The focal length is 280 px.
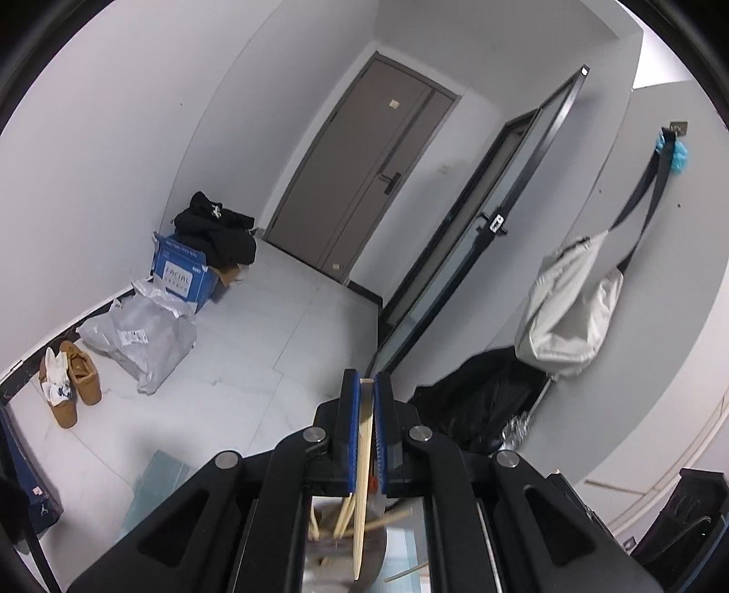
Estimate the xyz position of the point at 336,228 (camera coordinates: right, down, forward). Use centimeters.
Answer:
(-23.7, -74.1, 242.6)

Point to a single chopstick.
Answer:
(362, 479)

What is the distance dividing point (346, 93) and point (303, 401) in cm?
238.2

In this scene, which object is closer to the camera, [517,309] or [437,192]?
[517,309]

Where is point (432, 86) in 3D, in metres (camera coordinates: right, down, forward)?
(0.600, -1.965, 1.826)

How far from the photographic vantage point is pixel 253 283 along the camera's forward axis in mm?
1732

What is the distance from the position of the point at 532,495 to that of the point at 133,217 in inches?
47.30

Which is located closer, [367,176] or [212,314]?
[212,314]

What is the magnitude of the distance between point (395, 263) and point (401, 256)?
81mm

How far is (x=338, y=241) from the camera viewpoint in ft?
8.108

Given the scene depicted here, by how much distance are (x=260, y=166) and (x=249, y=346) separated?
1.262m

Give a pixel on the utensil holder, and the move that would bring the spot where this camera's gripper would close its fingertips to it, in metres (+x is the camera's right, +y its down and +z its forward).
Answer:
[346, 548], offset (-0.017, 0.207, 0.082)

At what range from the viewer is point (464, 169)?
211.3 cm

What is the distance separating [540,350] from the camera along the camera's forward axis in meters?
0.435

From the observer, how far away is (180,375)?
2.874 feet

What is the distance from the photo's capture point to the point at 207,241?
1.015 metres

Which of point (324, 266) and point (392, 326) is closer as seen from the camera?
point (392, 326)

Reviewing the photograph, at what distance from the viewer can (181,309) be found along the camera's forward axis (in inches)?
39.50

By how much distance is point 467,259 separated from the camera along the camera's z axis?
936 mm
